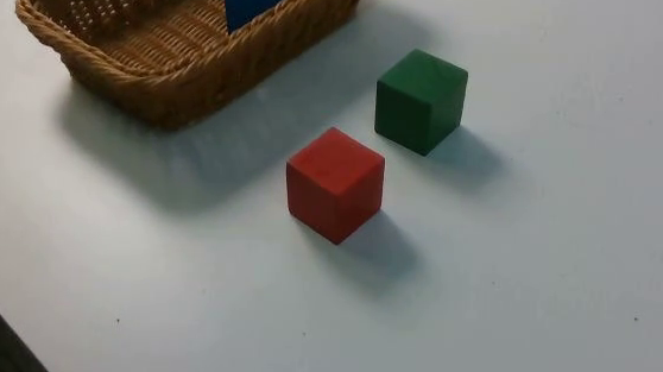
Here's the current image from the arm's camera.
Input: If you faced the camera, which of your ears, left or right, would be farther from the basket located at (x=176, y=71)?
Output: left
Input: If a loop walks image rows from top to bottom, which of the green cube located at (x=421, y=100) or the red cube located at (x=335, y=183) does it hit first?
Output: the green cube
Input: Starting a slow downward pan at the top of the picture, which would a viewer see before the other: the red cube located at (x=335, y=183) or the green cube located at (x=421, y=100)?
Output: the green cube
